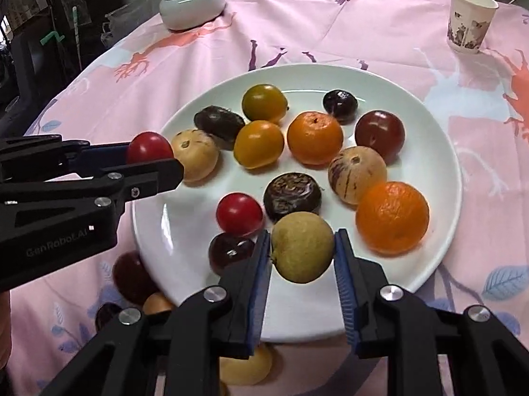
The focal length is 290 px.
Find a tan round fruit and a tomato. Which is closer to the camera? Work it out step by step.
Tan round fruit: pixel (302, 247), depth ~ 10.8 cm
Tomato: pixel (148, 147), depth ~ 15.4 cm
Comparison: 10.8 < 15.4
Closer: tan round fruit
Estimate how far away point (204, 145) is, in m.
0.227
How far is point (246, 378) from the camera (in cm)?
12.8
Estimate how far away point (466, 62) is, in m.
0.330
